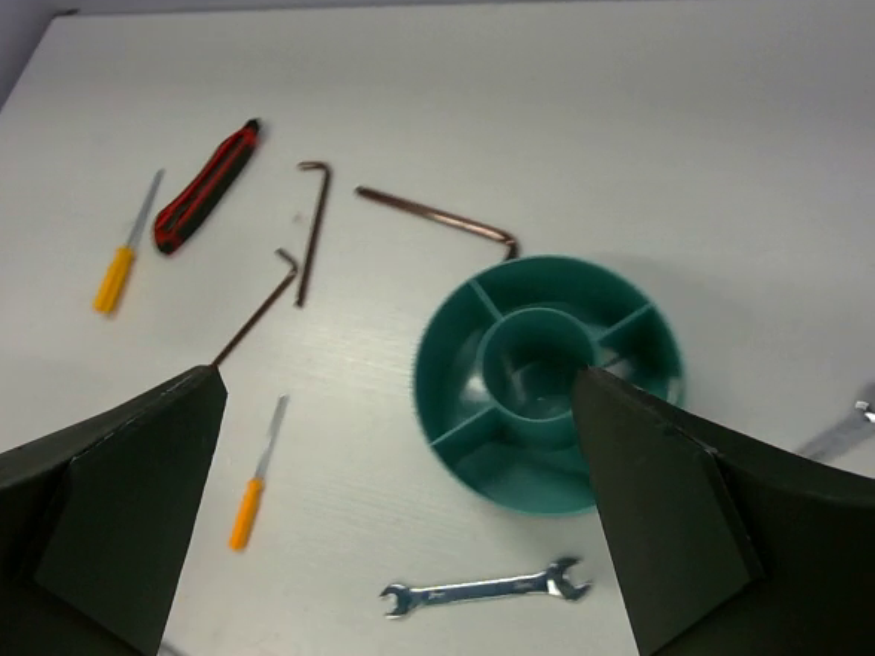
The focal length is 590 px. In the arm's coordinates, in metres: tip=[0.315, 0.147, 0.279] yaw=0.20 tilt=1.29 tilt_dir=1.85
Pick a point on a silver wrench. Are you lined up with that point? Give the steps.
Silver wrench: at (552, 582)
Spot straight below the gripper: (510, 490)
Gap right in the image ≈ 0.020 m
Gap up in the image ≈ -0.054 m
Image right, in the arm's axes = (cos(yaw), sin(yaw)) = (cos(0.20), sin(0.20)) = (0.980, 0.199)
Image up, in the arm's axes = (-sin(yaw), cos(yaw)) = (-0.199, 0.980)
Move = gap right * image right + gap up * image up = 0.020 * (0.980, 0.199) + (-0.054) * (-0.199, 0.980) = (0.030, -0.049) m
New position = tip + move = (0.315, 0.147) + (0.030, -0.049) = (0.345, 0.098) m
Distance to move = sqrt(0.030^2 + (-0.049)^2) = 0.057 m
Lined up (within 0.02 m)? 0.057 >= 0.02, so no
